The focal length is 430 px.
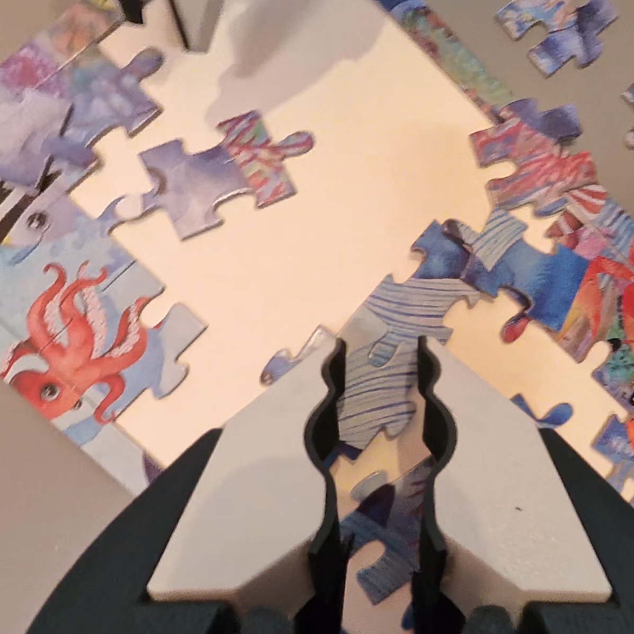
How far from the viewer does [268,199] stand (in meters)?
0.178

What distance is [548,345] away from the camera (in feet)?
0.535

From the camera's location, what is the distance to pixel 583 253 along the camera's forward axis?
171mm

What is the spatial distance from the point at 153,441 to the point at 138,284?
0.058 meters

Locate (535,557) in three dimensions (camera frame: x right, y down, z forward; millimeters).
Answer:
(34, 38, 57)

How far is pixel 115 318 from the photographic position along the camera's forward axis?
169 mm

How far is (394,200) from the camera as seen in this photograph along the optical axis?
0.177 metres

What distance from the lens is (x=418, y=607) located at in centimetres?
14.1

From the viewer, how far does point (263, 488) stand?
0.077m

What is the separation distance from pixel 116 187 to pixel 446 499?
0.539 feet

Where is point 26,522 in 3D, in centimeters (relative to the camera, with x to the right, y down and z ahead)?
(-9.8, 7.2, 15.4)

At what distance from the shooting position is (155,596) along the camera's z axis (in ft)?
0.199

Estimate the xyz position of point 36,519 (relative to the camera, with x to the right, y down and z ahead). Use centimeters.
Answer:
(-9.5, 7.2, 15.4)

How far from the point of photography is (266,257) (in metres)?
0.173
